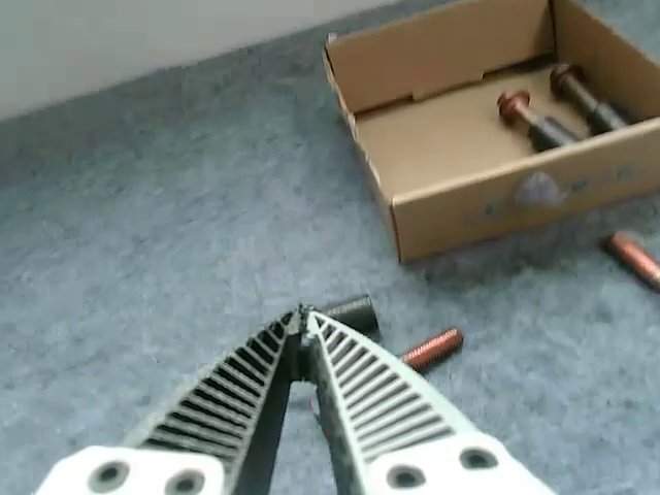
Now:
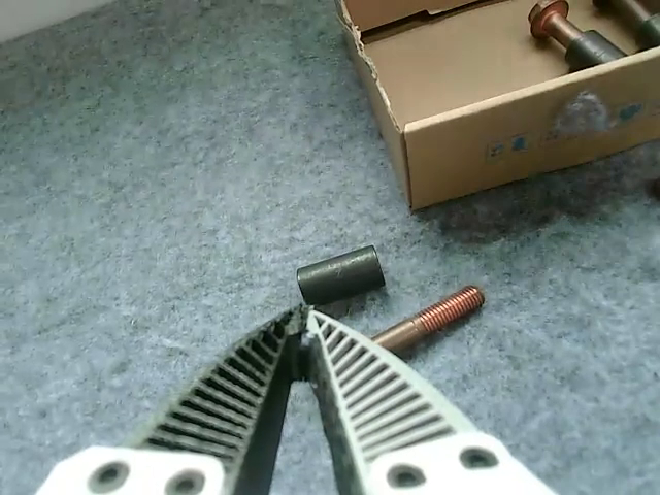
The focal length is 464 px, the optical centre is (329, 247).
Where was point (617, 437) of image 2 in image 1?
[576, 455]
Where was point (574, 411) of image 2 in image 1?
[541, 433]
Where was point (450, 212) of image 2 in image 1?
[433, 265]
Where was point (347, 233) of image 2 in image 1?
[344, 282]
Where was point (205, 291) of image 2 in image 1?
[221, 332]
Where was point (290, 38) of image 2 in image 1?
[294, 113]
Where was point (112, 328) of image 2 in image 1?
[136, 365]
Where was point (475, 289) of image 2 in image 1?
[456, 329]
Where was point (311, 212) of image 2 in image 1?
[314, 264]
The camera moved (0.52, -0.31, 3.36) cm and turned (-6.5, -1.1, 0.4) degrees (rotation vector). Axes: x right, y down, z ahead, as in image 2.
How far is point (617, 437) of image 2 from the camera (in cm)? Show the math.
Same point in image 1: (576, 455)
Lens distortion: small
With the camera's turn undone = (576, 455) rotated by (6.5, 1.1, -0.4) degrees = (578, 395)
Shift in y = 395 − 437 = -42 px
Pixels from centre = 395 − 247 = 148 px
Depth = (focal length × move down − pixels from centre × move ahead) / shift = (464 × (-0.31) − 148 × 3.36) / (-42) = (-143.84 − 497.28) / (-42) = -641.12 / (-42) = 15.3 cm
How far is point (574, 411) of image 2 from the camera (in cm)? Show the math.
Same point in image 1: (541, 433)
Lens distortion: small
With the camera's turn undone = (541, 433) rotated by (6.5, 1.1, -0.4) degrees = (545, 374)
Shift in y = 374 − 411 = -37 px
Pixels from centre = 374 − 247 = 127 px
Depth = (focal length × move down − pixels from centre × move ahead) / shift = (464 × (-0.31) − 127 × 3.36) / (-37) = (-143.84 − 426.72) / (-37) = -570.56 / (-37) = 15.4 cm
